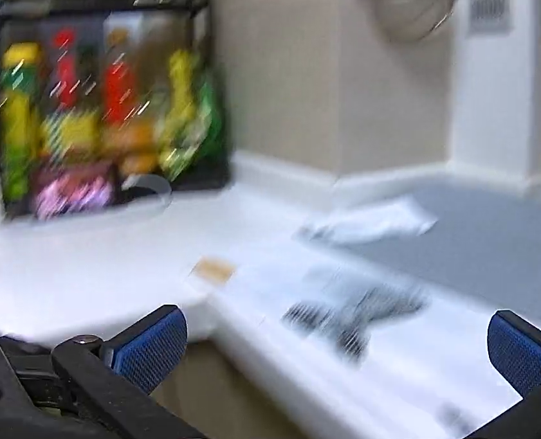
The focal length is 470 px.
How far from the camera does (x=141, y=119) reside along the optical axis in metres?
0.78

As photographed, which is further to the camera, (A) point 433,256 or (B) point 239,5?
(B) point 239,5

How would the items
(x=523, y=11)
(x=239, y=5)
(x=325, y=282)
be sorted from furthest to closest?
(x=239, y=5) > (x=523, y=11) > (x=325, y=282)

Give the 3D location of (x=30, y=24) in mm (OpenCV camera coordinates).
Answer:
(-437, -334, 724)

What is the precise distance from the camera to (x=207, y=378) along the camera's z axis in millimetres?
464

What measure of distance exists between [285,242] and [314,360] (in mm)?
224

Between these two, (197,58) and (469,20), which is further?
(197,58)

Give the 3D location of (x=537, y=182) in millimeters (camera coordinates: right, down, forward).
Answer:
(379, -50, 607)

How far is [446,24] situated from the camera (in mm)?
636

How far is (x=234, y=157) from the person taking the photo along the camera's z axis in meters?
0.84

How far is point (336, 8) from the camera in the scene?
1.832 feet

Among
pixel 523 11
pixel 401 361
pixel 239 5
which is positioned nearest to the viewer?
pixel 401 361

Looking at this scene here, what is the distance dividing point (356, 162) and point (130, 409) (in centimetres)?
58.2

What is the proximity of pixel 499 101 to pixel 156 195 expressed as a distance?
555mm

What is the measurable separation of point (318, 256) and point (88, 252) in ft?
0.88

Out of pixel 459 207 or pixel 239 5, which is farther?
pixel 239 5

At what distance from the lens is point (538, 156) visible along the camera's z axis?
1.970 ft

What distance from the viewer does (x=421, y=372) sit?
0.903 feet

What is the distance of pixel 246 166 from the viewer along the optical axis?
0.81 m

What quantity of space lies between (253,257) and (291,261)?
40 millimetres

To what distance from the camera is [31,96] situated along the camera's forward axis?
0.68 metres

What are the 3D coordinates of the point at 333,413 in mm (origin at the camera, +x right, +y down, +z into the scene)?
(33, 111, 255)

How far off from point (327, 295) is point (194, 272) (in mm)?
135
